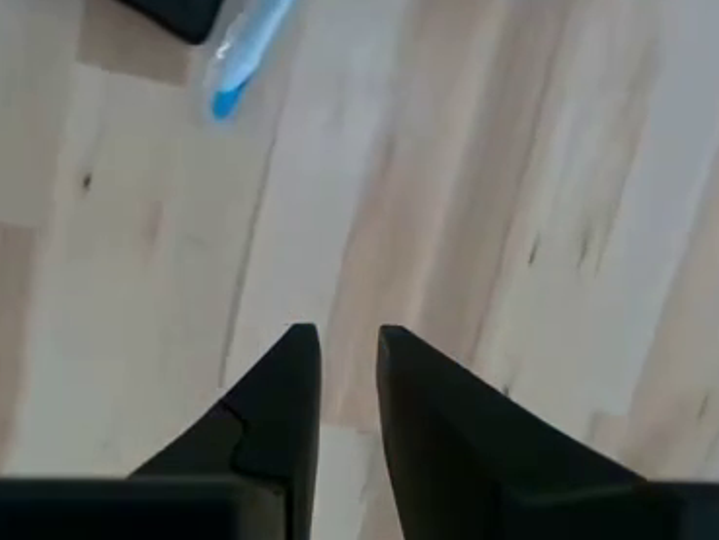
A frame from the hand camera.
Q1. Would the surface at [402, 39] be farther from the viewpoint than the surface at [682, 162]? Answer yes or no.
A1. no

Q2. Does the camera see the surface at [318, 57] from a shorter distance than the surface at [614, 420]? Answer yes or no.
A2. yes

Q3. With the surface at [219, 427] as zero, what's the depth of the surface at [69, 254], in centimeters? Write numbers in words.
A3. twenty centimetres

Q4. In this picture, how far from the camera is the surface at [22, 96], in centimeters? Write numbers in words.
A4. twenty-five centimetres

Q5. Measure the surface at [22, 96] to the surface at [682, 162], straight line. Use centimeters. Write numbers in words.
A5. thirty-one centimetres

